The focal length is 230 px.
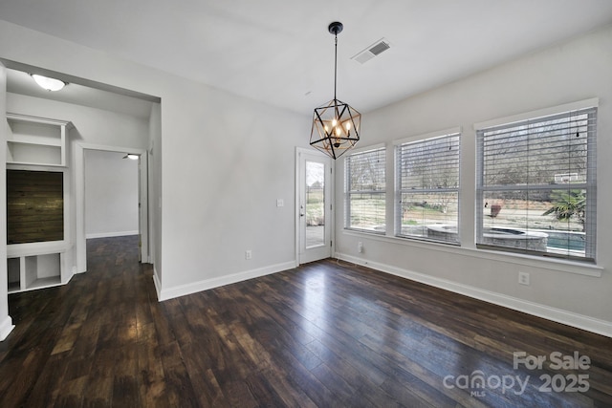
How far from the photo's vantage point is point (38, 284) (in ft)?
10.8

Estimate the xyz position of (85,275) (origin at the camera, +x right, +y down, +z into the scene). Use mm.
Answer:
(-3581, 1165, 3754)

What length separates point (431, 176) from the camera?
339cm

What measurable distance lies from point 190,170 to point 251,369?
2470 mm

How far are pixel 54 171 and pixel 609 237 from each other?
262 inches

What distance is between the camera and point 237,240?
354 centimetres

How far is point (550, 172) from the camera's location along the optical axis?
246 cm

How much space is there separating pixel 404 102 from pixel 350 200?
6.31 ft

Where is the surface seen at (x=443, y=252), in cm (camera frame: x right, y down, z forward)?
(193, 69, 325)

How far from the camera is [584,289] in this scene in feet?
7.41

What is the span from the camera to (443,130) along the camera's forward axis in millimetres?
3203

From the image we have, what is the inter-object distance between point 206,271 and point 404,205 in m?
3.18

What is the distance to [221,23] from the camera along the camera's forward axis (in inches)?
83.4

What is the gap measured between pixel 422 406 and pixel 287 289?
203 centimetres

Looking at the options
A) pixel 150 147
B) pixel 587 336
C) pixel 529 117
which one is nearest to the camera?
pixel 587 336

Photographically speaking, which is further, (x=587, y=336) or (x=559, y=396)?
(x=587, y=336)

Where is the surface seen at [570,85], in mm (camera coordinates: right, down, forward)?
(2676, -1200, 2338)

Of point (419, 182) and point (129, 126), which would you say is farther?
point (129, 126)

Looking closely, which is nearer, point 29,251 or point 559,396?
point 559,396

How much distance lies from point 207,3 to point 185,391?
293cm

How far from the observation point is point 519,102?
262 cm

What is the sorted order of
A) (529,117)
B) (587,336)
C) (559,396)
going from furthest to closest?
(529,117) → (587,336) → (559,396)

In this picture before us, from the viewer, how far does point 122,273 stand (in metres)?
3.89
